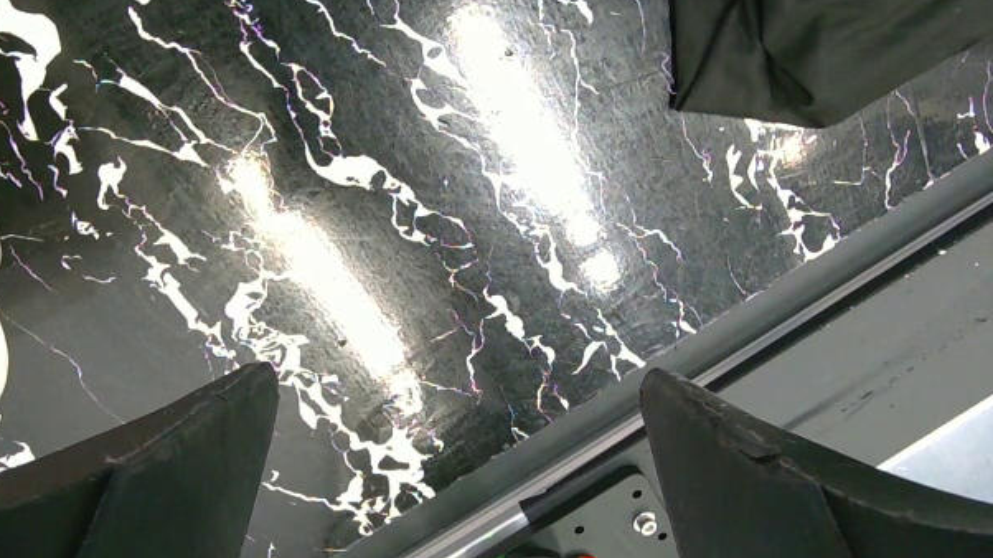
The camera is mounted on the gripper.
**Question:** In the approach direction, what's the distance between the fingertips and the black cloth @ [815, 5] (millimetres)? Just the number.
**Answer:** 184

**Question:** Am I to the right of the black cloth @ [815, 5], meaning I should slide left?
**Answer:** No

